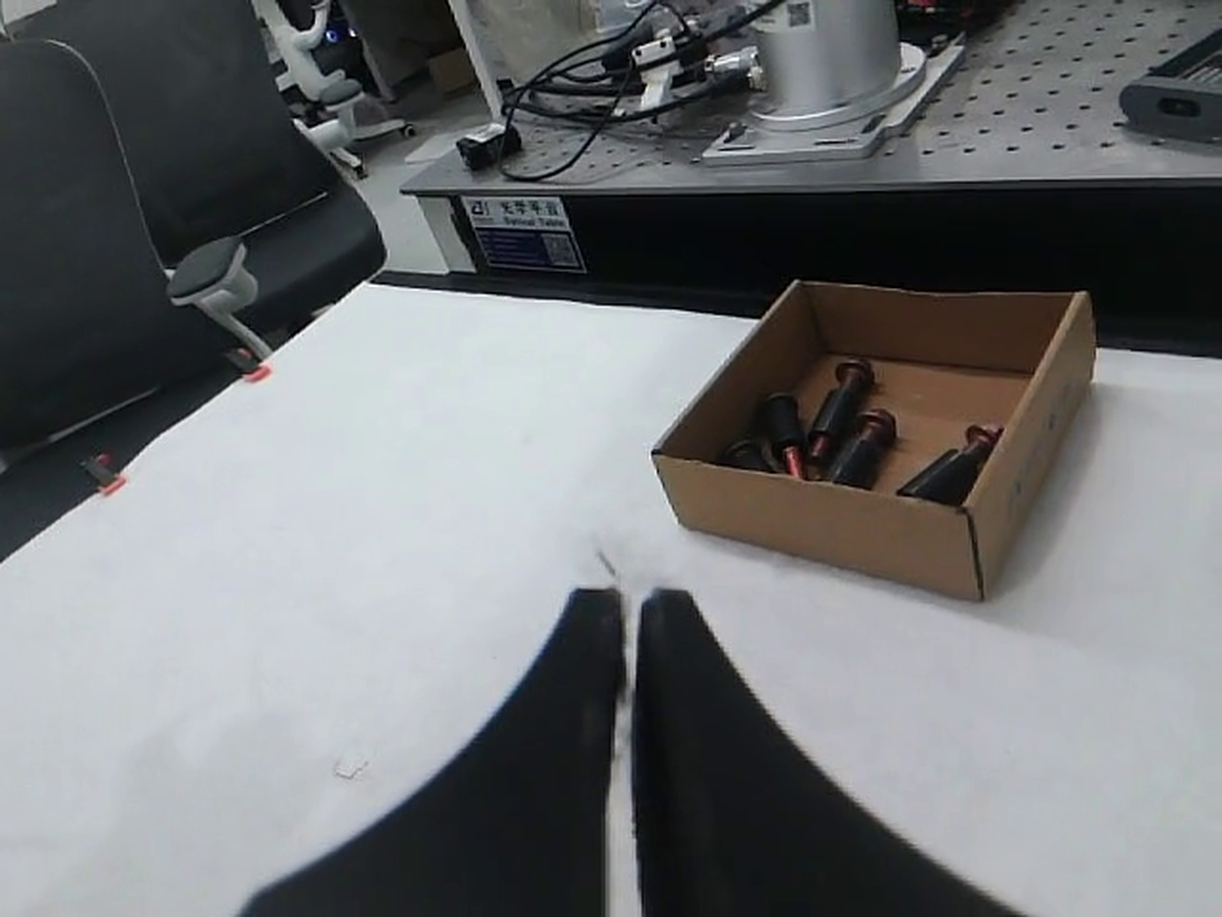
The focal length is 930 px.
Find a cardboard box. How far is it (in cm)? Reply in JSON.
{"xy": [978, 358], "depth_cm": 47.8}
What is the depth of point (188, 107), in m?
1.892
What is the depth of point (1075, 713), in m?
0.326
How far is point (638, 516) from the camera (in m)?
0.481
